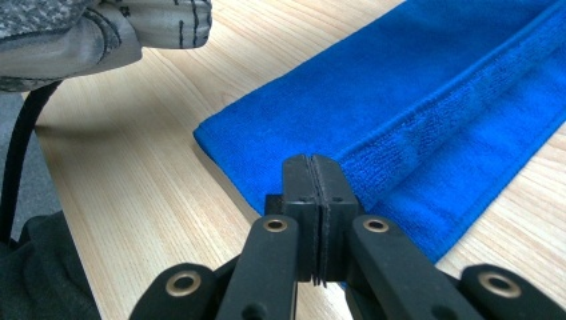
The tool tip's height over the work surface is 5.0 cm.
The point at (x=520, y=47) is 2.4 cm above the work surface.
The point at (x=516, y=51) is 2.4 cm above the work surface.
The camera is 14.7 cm above the work surface.
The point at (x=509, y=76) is 1.5 cm above the work surface.
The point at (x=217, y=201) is 0.0 cm above the work surface.
